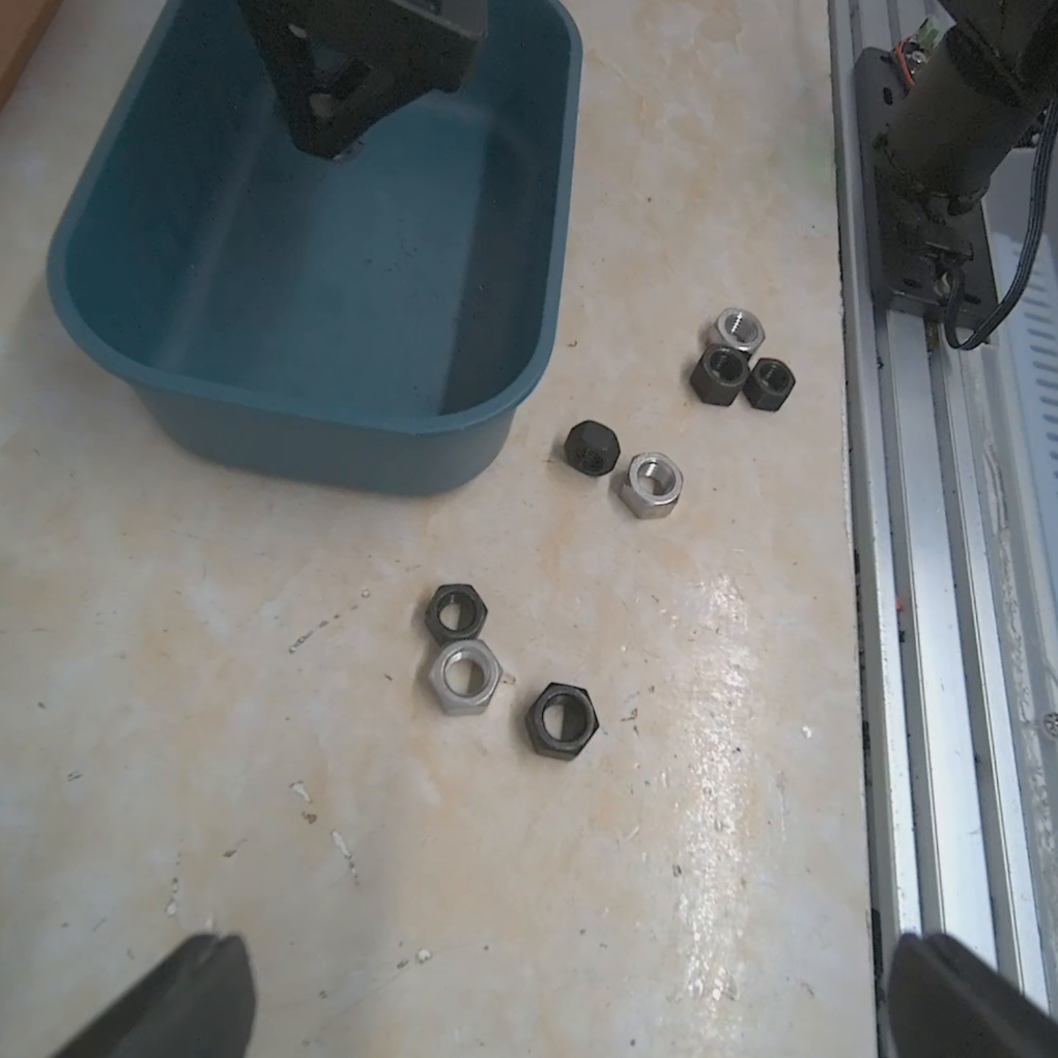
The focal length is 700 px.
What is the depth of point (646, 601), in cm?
28.0
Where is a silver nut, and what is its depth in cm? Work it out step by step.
Pixel: (466, 654)
Edges: (450, 644), (482, 711)
Size in the image = sqrt((482 - 450)^2 + (711 - 644)^2) = 74 px
Real size: about 2.6 cm
Depth = focal length * real size / size in the image = 700 * 2.6 / 74 = 24.6 cm
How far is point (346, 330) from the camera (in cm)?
30.1
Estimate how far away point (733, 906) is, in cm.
24.3
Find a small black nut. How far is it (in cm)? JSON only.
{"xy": [722, 364], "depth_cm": 32.7}
